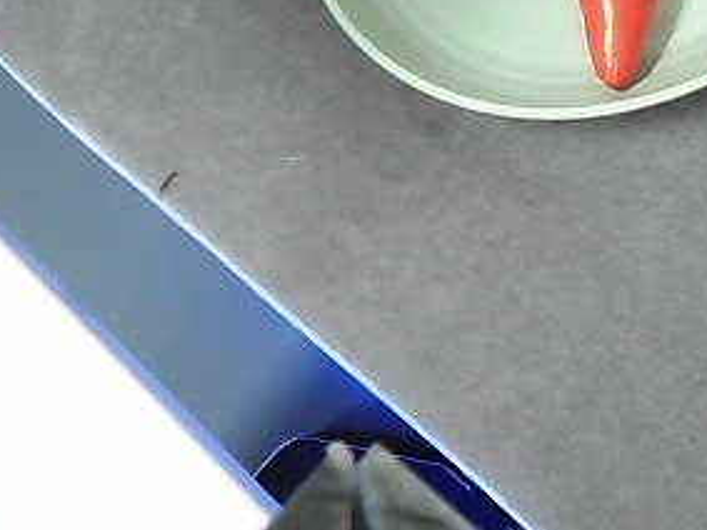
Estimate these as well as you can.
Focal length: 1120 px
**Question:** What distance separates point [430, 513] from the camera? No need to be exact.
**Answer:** 0.11 metres.

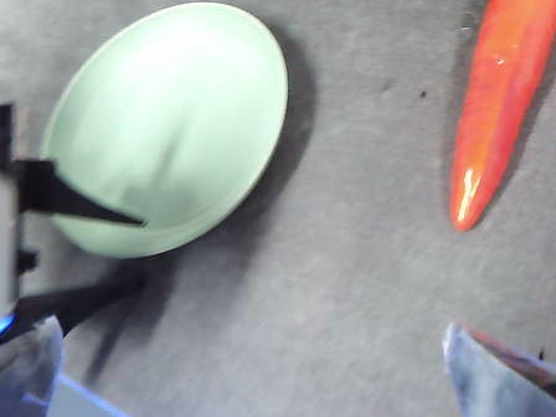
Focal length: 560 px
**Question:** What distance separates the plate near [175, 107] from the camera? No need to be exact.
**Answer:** 0.43 metres.

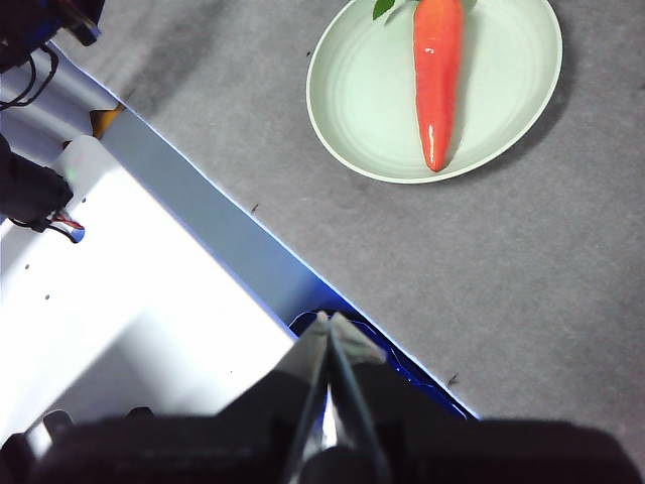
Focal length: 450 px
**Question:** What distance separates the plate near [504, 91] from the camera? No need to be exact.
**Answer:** 0.35 metres.

